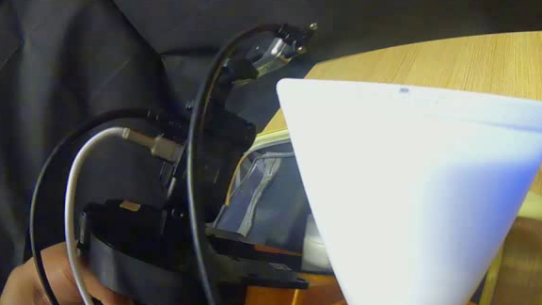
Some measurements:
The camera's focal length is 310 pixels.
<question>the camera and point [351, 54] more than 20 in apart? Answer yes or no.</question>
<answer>yes</answer>
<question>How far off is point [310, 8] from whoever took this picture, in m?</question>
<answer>I'd estimate 0.57 m.</answer>
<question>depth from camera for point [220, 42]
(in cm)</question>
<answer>Somewhere near 81 cm.</answer>
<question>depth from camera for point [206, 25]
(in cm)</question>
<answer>Somewhere near 76 cm.</answer>
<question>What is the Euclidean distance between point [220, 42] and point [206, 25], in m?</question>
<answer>It's about 0.08 m.</answer>
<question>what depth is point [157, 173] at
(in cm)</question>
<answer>88 cm from the camera.</answer>
